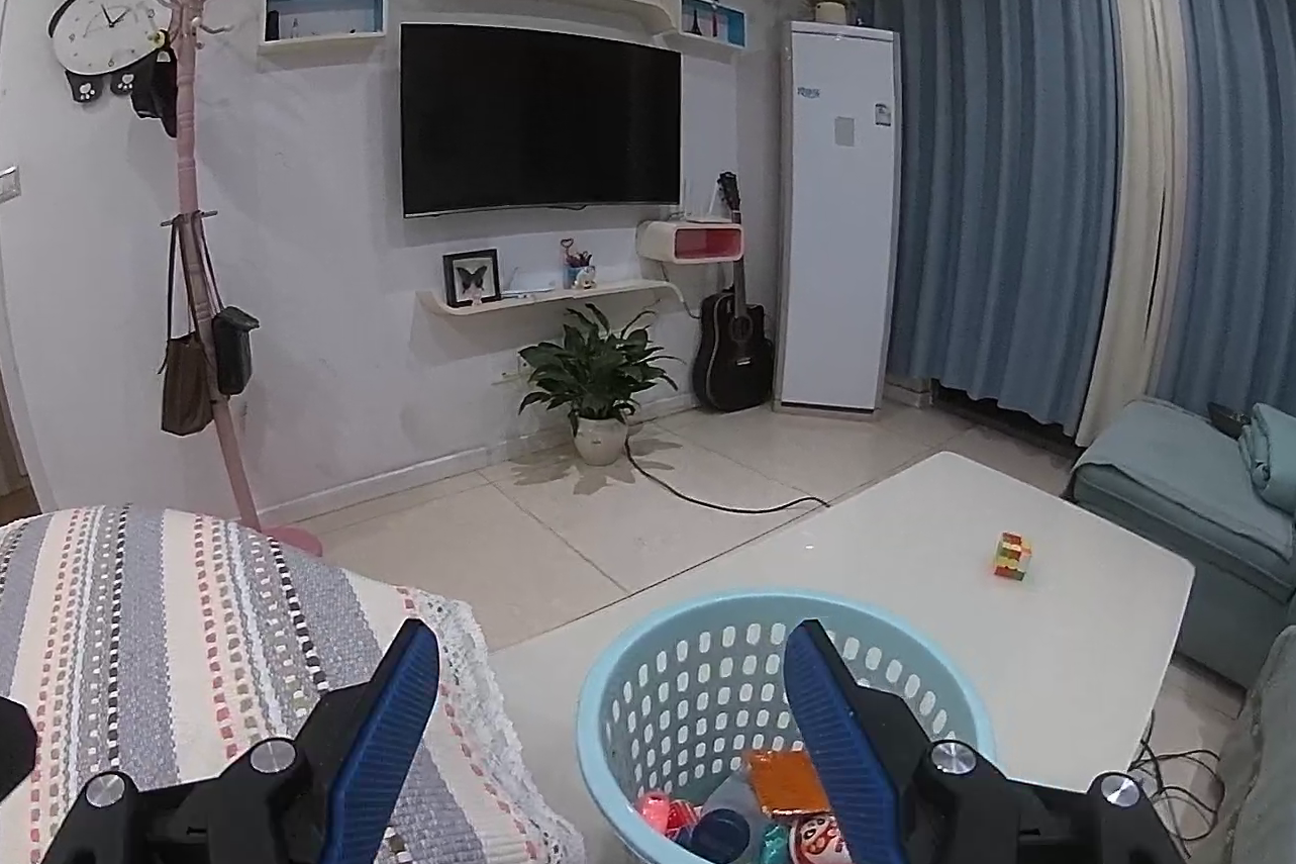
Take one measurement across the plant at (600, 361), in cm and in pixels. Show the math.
Real size: about 45.5 cm
Edges: (530, 373), (663, 352)
Apparent size = sqrt((663 - 530)^2 + (373 - 352)^2) = 135 px
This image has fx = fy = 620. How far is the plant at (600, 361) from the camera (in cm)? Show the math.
Distance from the camera = focal length * real size / apparent size = 620 * 45.5 / 135 = 209.0 cm
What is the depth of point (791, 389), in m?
2.592
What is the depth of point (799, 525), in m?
1.028
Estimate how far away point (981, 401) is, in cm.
249.3
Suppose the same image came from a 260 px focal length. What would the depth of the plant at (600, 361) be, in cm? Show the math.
Distance from the camera = focal length * real size / apparent size = 260 * 45.5 / 135 = 87.6 cm
